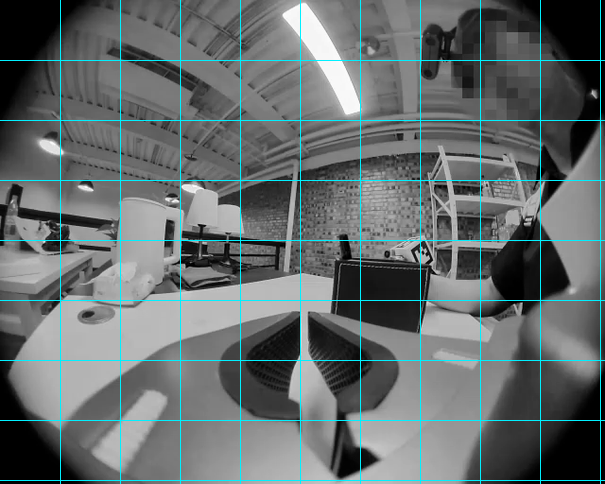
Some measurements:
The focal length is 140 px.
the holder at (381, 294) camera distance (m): 0.11
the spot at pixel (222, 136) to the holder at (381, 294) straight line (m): 3.34
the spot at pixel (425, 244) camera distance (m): 0.25
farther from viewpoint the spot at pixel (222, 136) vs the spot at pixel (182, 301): spot at pixel (222, 136)
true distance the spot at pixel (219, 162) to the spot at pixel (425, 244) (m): 3.84
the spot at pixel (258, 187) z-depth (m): 3.23
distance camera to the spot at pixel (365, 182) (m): 2.03
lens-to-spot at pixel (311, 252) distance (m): 2.39
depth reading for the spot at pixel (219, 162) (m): 2.80
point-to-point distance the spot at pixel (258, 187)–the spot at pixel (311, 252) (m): 2.10
